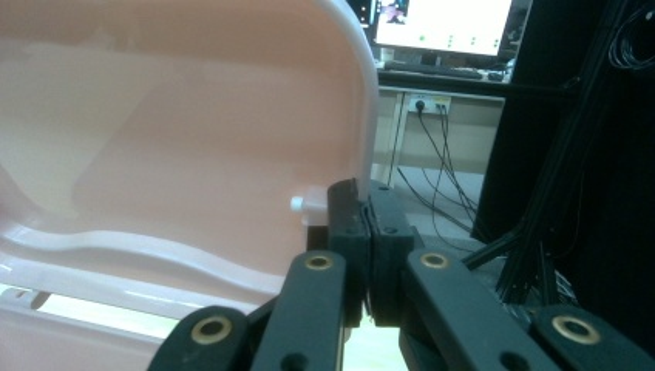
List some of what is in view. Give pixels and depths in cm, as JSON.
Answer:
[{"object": "lid", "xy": [178, 132], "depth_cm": 17.6}]

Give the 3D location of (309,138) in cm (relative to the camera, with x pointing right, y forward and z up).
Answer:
(-0.8, 16.4, 2.3)

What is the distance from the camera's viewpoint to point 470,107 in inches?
55.55

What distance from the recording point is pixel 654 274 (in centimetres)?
88.4

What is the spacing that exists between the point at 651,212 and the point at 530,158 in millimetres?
342

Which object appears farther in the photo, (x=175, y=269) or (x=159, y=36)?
(x=175, y=269)

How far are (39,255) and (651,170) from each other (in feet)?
4.14

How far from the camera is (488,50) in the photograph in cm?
154.4

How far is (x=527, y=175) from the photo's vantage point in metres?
1.17

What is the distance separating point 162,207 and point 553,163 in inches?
45.78

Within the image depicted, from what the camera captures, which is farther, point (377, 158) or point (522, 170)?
point (377, 158)

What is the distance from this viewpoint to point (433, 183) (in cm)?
194.9

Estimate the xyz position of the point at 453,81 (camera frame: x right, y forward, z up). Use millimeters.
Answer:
(359, 951, 297)

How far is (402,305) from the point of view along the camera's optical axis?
0.08 meters

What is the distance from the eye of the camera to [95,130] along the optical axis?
183mm

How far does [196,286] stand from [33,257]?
100mm

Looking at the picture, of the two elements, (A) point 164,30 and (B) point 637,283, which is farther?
(B) point 637,283

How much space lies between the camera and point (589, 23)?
95.0cm
